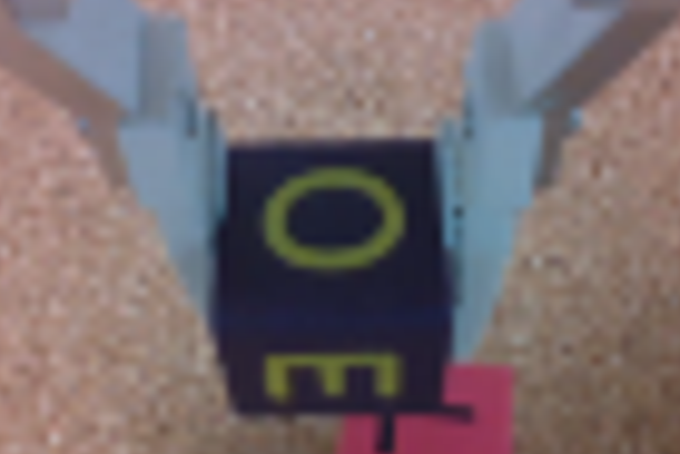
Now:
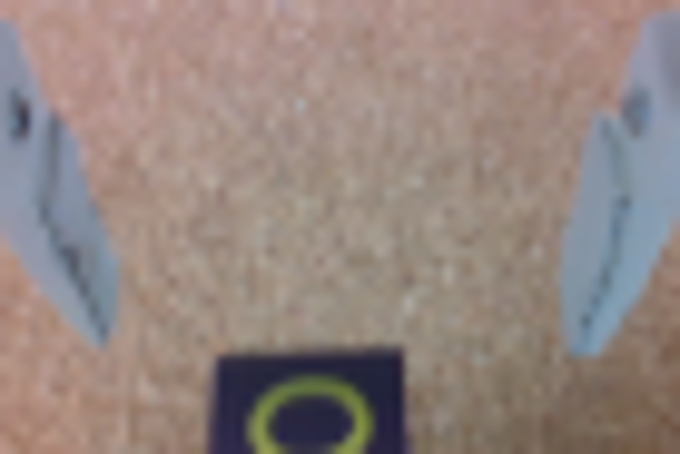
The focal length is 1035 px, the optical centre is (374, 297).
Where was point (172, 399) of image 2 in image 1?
hidden
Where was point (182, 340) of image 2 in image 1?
hidden
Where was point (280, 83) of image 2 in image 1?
[348, 12]
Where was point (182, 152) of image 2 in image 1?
[253, 80]
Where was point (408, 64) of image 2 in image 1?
out of view
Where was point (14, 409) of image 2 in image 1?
[100, 324]
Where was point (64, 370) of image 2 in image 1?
[146, 287]
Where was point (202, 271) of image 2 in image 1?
hidden
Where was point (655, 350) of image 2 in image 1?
out of view
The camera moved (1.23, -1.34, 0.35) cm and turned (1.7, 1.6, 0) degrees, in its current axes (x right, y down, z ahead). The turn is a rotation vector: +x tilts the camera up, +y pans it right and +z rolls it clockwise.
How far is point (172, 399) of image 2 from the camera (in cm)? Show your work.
Same point in image 1: hidden, so can't triangulate
Depth ≈ 26.3 cm
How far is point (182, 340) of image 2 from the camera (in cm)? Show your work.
Same point in image 1: hidden, so can't triangulate
Depth ≈ 27.3 cm
